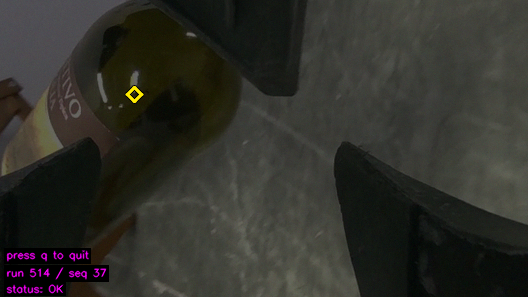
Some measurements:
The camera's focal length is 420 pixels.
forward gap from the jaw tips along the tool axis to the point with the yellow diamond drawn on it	2.0 centimetres
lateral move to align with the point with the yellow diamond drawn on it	Left 3.1 centimetres
